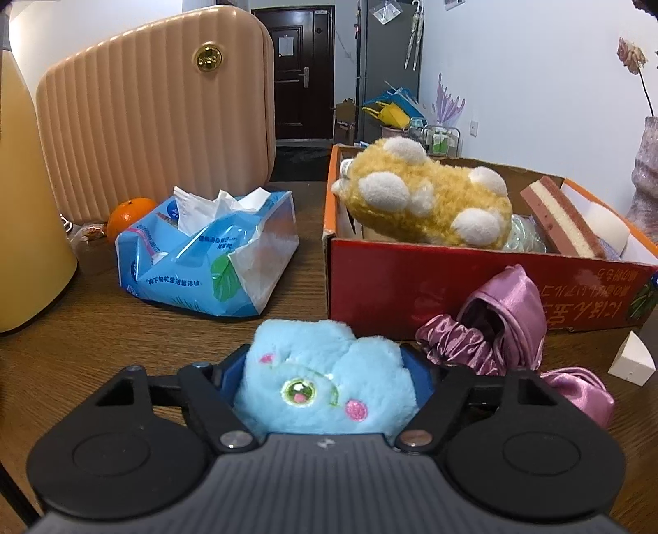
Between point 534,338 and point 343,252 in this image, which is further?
point 343,252

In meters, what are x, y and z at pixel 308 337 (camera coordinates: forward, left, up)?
(0.122, 0.008, -0.026)

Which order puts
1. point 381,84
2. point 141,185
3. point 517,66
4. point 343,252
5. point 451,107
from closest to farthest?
1. point 343,252
2. point 141,185
3. point 517,66
4. point 451,107
5. point 381,84

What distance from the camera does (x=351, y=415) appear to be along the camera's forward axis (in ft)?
0.322

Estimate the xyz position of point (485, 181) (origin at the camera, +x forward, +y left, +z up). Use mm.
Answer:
(145, -85, 50)

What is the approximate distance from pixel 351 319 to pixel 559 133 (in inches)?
45.31

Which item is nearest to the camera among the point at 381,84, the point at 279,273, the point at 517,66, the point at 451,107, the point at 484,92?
the point at 279,273

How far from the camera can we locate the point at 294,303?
8.46 inches

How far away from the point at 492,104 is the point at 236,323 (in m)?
1.639

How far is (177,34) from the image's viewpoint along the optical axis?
198mm

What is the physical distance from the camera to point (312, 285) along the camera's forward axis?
0.761ft

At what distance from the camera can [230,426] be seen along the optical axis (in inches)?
2.50

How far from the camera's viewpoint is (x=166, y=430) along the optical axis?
0.056 m

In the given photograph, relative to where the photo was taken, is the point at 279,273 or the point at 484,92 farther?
the point at 484,92

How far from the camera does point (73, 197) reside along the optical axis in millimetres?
280

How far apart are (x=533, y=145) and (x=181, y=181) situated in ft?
4.158

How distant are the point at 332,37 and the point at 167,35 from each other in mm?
4362

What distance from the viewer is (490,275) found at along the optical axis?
14.9 centimetres

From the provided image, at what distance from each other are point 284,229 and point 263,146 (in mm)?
126

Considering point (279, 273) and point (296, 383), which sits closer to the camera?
point (296, 383)

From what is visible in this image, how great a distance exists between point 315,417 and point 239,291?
0.364 ft

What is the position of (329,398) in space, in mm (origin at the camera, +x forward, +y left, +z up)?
(101, -1, -43)

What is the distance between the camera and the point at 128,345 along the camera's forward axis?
0.175m
